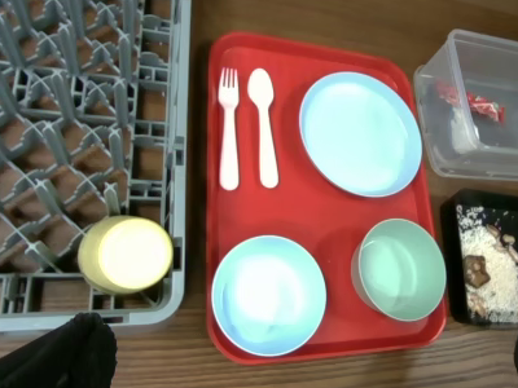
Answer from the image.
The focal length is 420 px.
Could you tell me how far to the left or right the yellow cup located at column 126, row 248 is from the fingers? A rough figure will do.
left by 15 centimetres
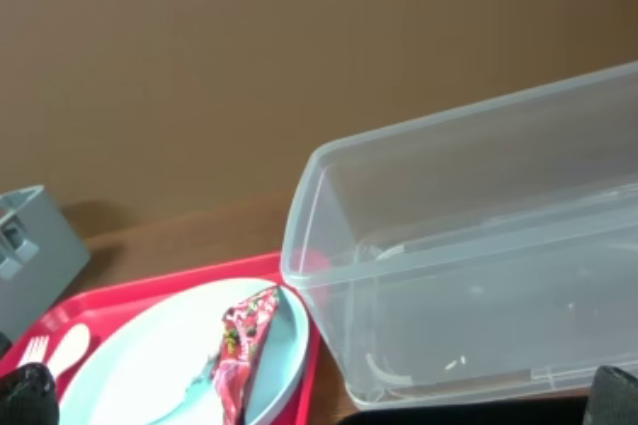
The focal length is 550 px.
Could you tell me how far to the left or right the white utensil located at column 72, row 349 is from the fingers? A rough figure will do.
left by 21 centimetres
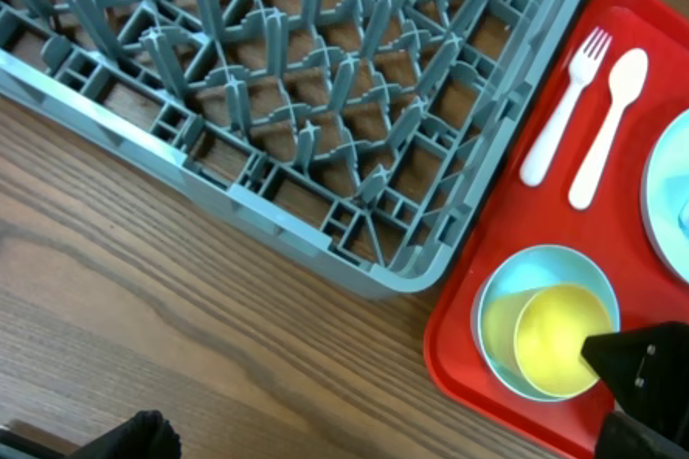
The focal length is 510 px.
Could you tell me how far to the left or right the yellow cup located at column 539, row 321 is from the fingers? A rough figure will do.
right by 10 centimetres
